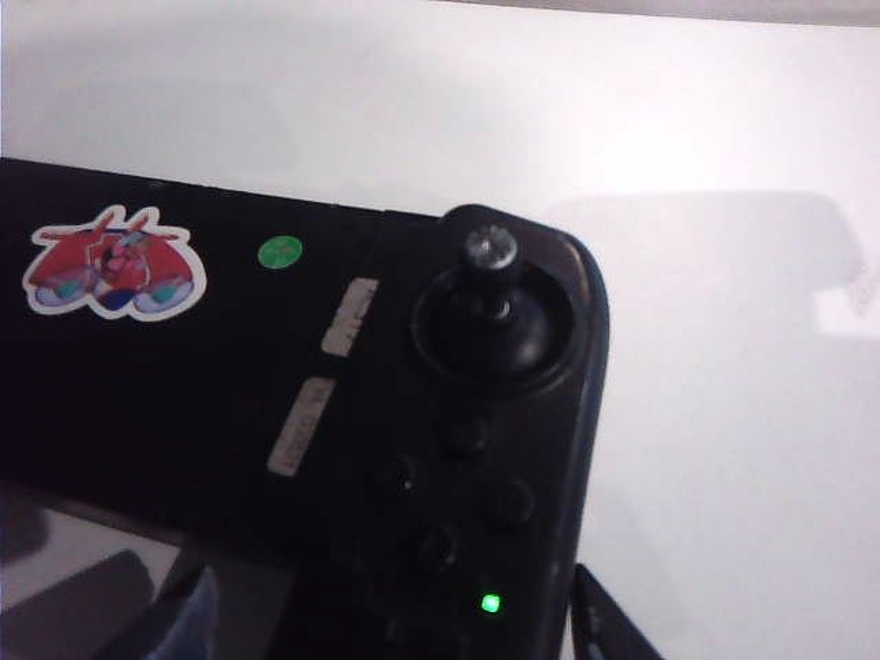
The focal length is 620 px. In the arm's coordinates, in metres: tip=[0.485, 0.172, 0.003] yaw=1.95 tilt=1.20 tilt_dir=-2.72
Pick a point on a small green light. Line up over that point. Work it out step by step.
Small green light: at (488, 602)
Spot straight below the gripper: (389, 571)
Error right in the image ≈ 0.016 m
Error up in the image ≈ -0.006 m
Image right, in the arm's axes = (cos(yaw), sin(yaw)) = (cos(1.95), sin(1.95)) = (-0.370, 0.929)
Image up, in the arm's axes = (-sin(yaw), cos(yaw)) = (-0.929, -0.370)
Move = error right · image right + error up · image up = 0.016 · (-0.370, 0.929) + (-0.006) · (-0.929, -0.370) = (0.000, 0.017) m
Target = tip + move = (0.485, 0.172) + (0.000, 0.017) = (0.485, 0.189) m
Length of the move = √(0.000² + 0.017²) = 0.017 m
Lined up before moving (within 0.02 m)? 0.017 < 0.02, so yes
